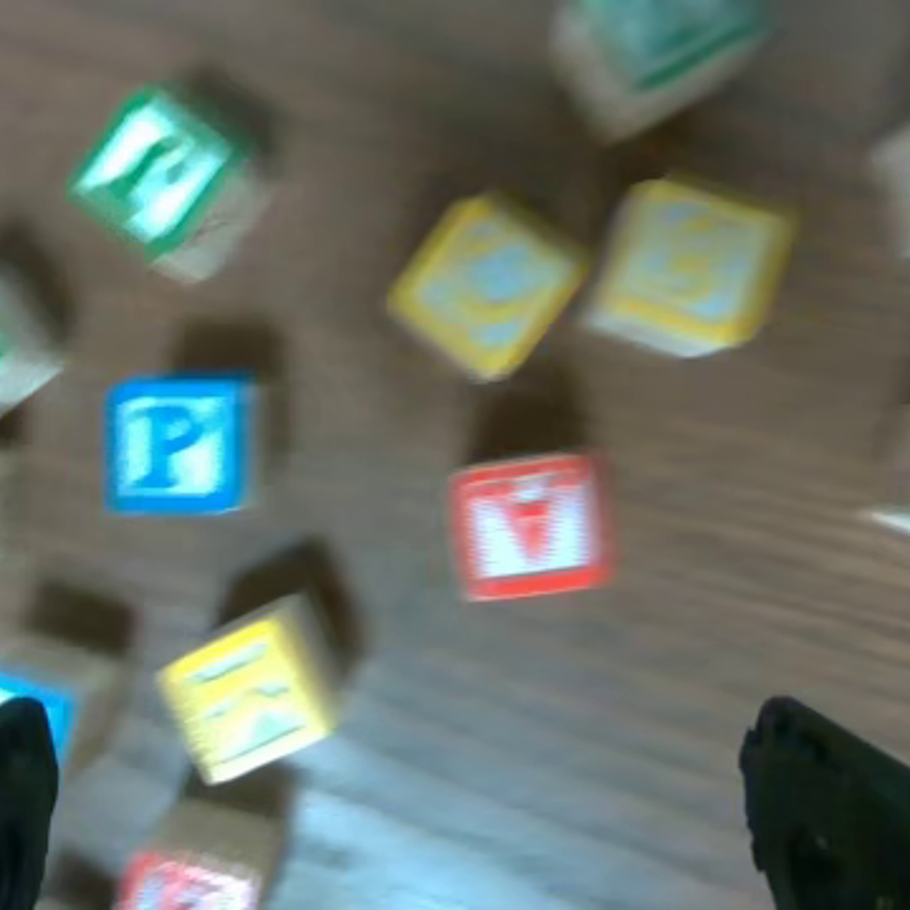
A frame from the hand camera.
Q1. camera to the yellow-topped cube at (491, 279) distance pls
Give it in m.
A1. ~0.18 m

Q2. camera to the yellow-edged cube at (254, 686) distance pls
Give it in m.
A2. ~0.19 m

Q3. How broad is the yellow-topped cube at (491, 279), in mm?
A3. ~32 mm

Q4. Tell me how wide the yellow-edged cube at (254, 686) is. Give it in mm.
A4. ~39 mm

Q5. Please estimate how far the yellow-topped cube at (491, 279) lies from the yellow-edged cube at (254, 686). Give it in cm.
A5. ~11 cm

